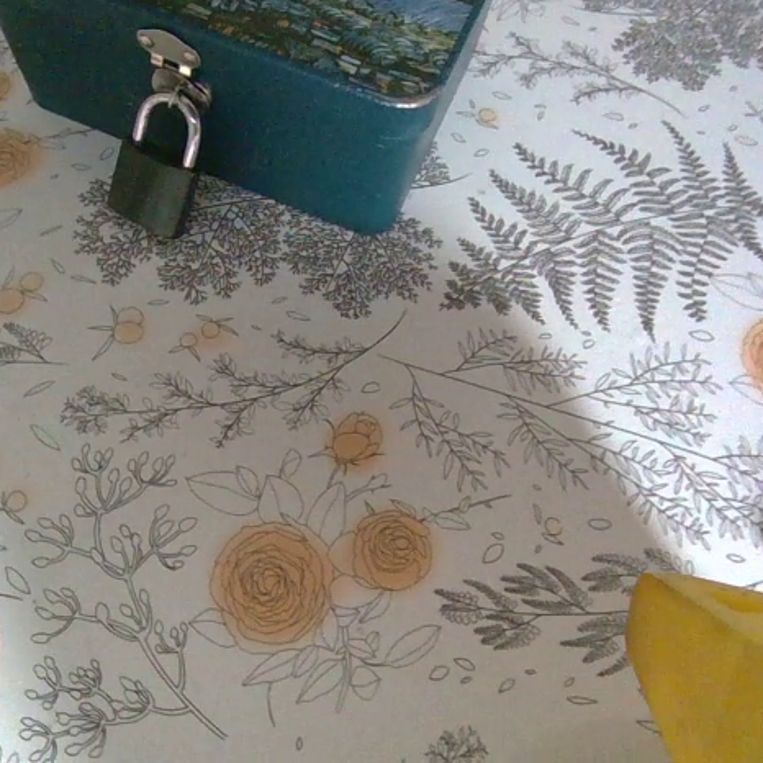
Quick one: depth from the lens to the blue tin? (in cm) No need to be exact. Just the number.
19
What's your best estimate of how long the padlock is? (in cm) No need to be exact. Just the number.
5
